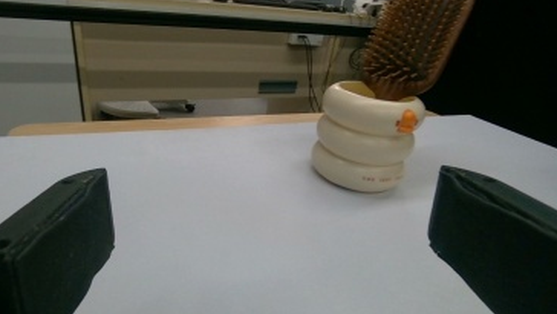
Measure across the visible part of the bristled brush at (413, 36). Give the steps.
Actual size ≈ 8.1 cm
Edges: (378, 20), (449, 53)
Size in pixels = sqrt((449 - 378)^2 + (53 - 20)^2) = 78 px
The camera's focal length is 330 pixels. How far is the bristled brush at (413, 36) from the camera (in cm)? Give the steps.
Depth = focal length * actual size / size in pixels = 330 * 8.1 / 78 = 34.3 cm
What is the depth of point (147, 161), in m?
0.371
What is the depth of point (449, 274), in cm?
25.2
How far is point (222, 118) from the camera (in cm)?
56.4
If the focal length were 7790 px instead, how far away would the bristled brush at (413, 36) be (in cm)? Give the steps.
Depth = focal length * actual size / size in pixels = 7790 * 8.1 / 78 = 809.0 cm
